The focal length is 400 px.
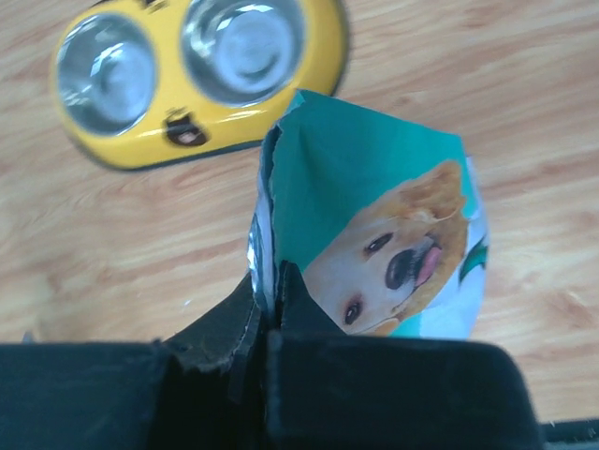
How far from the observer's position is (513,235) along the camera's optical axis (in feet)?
1.382

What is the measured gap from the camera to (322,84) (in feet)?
1.424

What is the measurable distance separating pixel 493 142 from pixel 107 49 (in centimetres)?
45.8

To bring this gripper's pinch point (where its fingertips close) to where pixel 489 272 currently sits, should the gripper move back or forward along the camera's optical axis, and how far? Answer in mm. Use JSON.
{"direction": "forward", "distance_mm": 280}

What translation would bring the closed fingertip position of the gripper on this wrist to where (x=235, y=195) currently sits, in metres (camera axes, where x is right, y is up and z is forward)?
(-0.066, 0.053, 0.334)

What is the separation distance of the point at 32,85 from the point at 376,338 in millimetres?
651

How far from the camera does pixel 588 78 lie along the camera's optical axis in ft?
1.288

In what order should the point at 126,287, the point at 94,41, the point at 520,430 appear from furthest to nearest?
the point at 126,287 > the point at 94,41 > the point at 520,430

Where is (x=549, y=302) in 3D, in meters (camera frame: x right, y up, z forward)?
(0.258, -0.080, 0.420)

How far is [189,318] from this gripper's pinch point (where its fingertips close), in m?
0.400

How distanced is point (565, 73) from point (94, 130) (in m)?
0.511

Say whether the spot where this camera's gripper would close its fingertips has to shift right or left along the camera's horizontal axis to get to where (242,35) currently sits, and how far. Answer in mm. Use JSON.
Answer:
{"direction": "left", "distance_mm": 54}

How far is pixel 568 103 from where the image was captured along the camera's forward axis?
398 millimetres

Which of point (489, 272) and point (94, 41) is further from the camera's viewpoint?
point (94, 41)

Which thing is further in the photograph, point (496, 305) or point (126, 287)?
point (126, 287)

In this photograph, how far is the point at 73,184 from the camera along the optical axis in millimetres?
531

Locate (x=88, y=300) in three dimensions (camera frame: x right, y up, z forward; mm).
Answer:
(-293, -105, 545)

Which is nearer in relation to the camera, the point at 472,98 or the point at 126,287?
the point at 472,98

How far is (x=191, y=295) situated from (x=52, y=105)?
1.046ft

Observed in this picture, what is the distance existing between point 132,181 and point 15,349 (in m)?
0.520

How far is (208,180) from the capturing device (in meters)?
0.488

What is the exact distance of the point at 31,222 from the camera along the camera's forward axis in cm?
55.3

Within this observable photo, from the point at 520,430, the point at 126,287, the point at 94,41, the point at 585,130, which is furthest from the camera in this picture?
the point at 126,287

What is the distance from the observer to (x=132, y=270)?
1.721 ft

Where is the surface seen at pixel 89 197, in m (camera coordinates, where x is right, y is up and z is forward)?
(-0.283, 0.037, 0.528)

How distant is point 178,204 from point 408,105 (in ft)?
0.970

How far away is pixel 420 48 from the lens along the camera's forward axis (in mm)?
422
